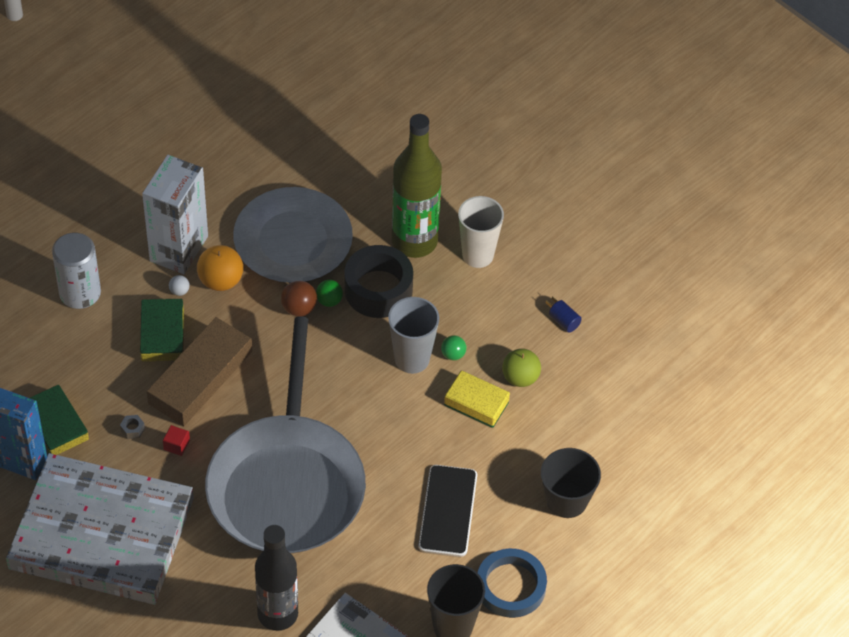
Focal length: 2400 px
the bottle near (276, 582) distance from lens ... 3.39 metres
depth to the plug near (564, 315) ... 3.80 metres
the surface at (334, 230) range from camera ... 3.91 metres
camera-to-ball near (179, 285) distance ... 3.82 metres
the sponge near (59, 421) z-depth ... 3.67 metres
